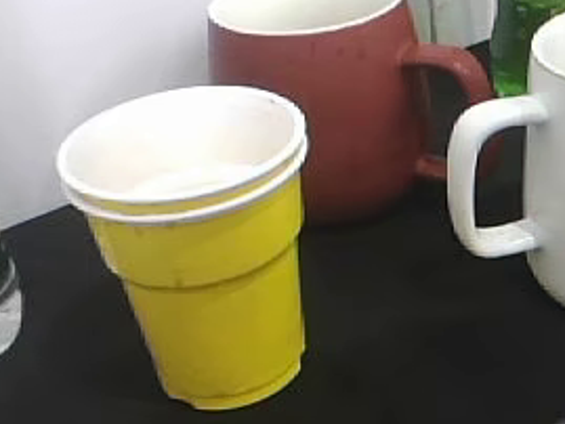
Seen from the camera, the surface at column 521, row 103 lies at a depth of 32.1 cm.
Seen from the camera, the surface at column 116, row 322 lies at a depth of 37.2 cm.
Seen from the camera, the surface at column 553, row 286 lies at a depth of 33.8 cm.
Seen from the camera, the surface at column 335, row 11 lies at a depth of 43.8 cm.
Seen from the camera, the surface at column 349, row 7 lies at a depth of 43.4 cm.
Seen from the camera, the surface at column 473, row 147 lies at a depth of 32.0 cm.
